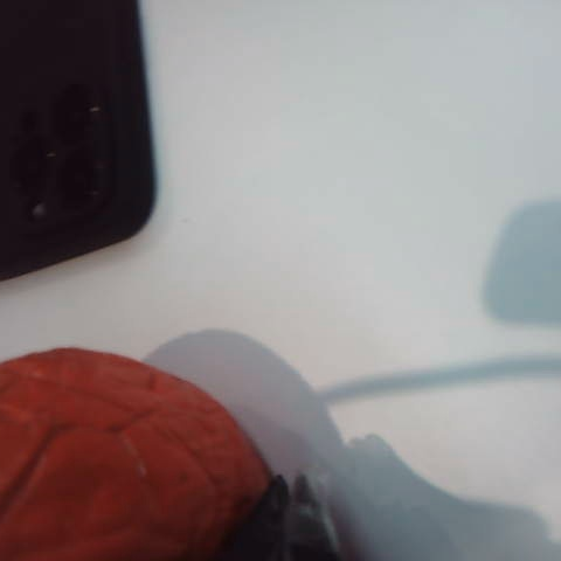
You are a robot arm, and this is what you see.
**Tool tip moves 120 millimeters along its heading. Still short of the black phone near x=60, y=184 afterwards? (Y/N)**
N

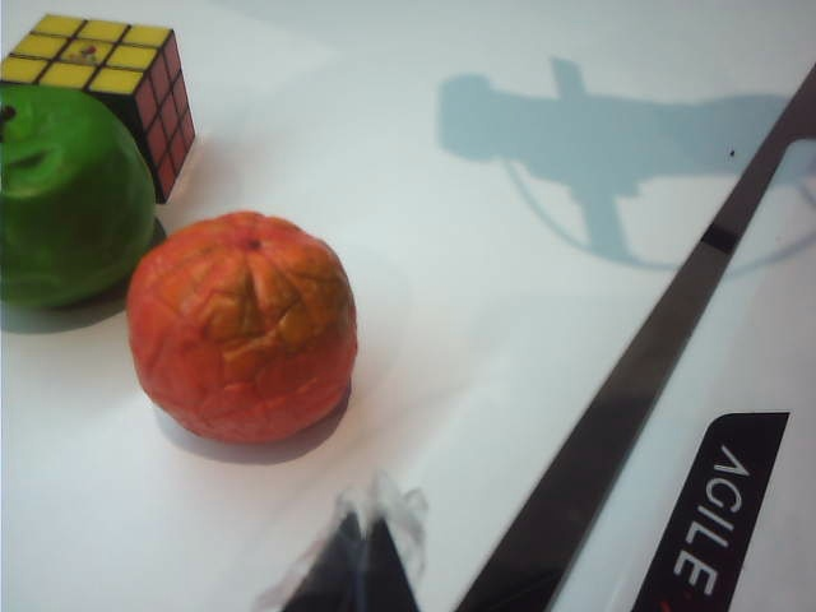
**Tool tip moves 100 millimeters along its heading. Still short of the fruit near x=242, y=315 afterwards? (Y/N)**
N

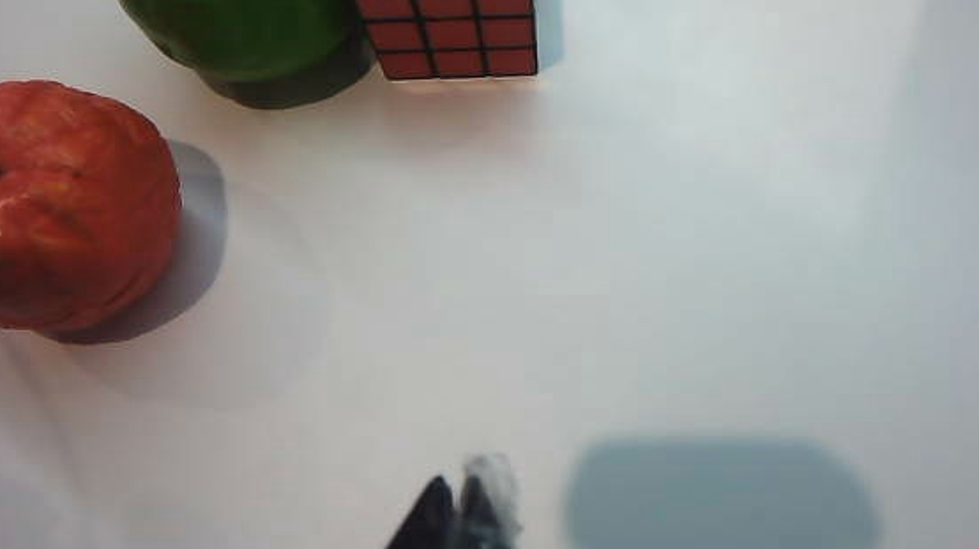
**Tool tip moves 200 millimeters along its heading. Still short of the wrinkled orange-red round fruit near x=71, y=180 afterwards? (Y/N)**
N

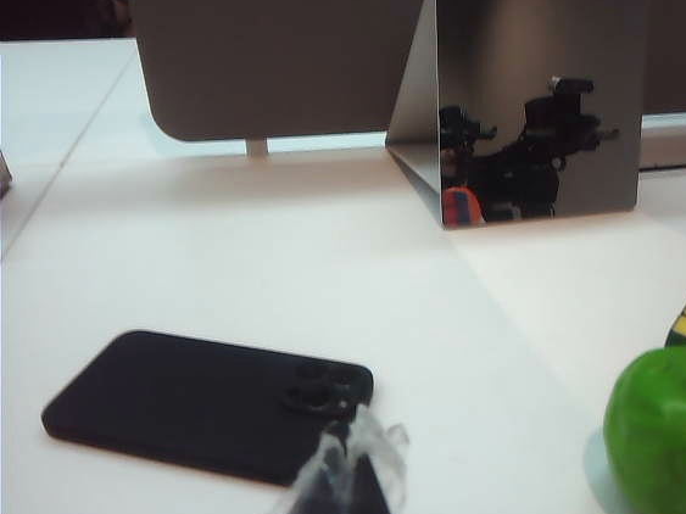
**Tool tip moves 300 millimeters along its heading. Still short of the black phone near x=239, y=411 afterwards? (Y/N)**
N

